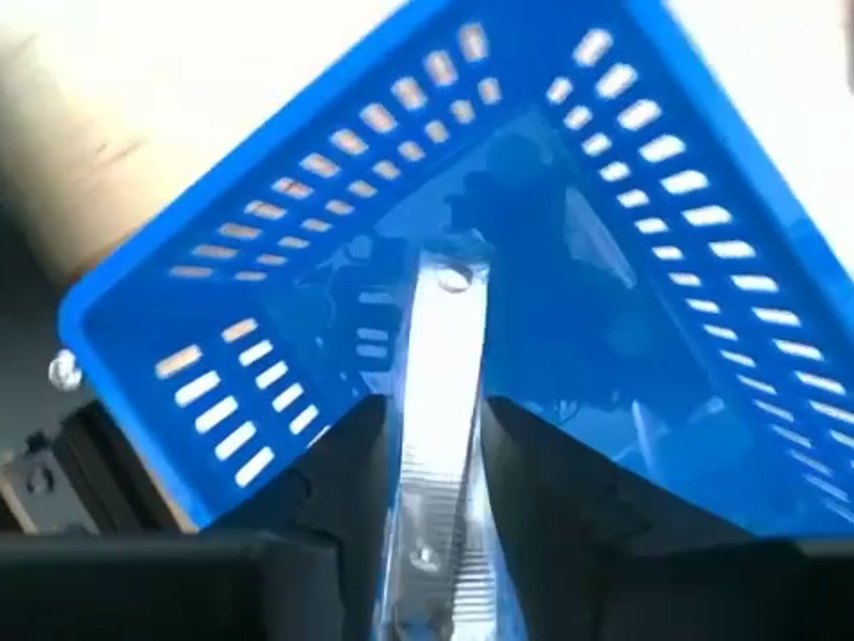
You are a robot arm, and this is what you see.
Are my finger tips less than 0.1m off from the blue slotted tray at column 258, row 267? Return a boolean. True
